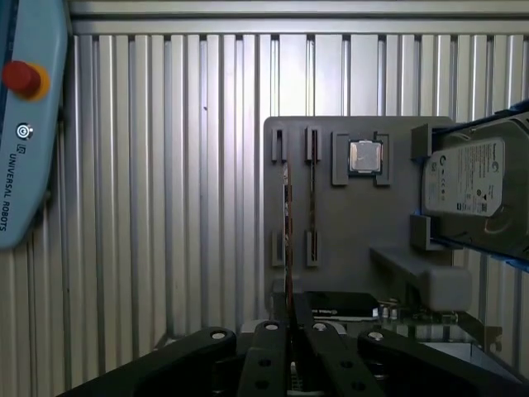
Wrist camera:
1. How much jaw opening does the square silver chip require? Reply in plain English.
My estimate is 3.3 centimeters.
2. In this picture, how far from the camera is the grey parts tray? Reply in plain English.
It's 35.6 centimeters away.
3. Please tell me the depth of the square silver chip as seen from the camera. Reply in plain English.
The depth is 34.2 centimeters.
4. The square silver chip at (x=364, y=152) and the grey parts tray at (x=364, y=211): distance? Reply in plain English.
roughly 6.4 centimeters
